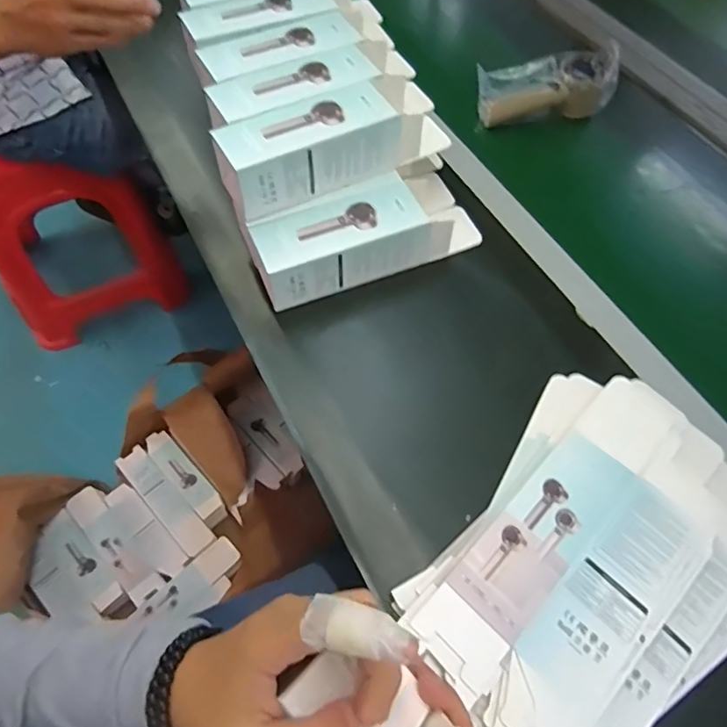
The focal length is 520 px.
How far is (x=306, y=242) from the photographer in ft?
1.56

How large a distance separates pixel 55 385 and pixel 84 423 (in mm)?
124

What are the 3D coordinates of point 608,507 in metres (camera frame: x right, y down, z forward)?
(0.183, 0.107, 0.393)

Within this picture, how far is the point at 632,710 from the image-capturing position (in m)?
0.34

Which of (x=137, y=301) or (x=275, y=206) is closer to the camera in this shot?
(x=275, y=206)

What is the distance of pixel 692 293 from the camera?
0.63m

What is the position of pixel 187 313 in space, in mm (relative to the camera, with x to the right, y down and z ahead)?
(-466, -134, 1382)

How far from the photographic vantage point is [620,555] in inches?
14.85

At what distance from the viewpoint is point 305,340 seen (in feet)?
1.65

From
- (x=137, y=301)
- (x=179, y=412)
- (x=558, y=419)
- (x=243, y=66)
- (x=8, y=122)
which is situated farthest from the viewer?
(x=137, y=301)

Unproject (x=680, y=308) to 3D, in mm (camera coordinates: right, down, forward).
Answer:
(391, -68, 642)

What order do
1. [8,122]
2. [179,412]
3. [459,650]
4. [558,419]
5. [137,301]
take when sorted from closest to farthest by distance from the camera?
[459,650]
[558,419]
[8,122]
[179,412]
[137,301]

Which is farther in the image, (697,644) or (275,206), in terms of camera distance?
(275,206)

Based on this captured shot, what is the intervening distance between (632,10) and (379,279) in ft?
3.11

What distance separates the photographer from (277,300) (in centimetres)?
49.8

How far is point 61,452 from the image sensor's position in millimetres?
1380

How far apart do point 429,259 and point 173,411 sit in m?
0.79

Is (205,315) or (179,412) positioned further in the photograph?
(205,315)

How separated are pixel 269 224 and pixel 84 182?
0.76m

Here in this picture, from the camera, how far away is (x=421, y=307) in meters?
0.52

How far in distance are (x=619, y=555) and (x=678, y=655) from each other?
70mm

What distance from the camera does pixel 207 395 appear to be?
1.15m

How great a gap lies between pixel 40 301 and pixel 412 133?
110.5 cm
